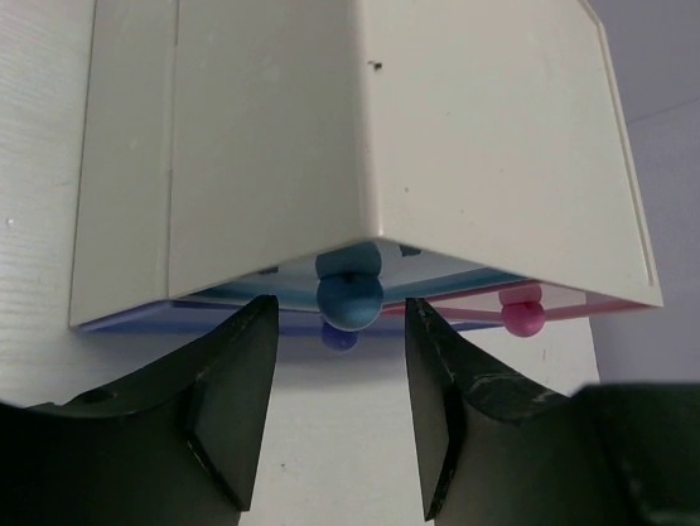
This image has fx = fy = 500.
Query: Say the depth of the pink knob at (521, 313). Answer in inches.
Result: It's about 8.5 inches away.
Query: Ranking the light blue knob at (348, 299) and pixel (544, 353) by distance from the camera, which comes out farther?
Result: I'd go with pixel (544, 353).
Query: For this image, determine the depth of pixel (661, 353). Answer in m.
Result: Close to 0.630 metres.
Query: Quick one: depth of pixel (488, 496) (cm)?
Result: Approximately 6.2 centimetres.
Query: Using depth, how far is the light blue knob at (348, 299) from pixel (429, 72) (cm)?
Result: Estimated: 6.2 centimetres.
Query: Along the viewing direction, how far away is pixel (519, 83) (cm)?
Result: Roughly 16.4 centimetres.
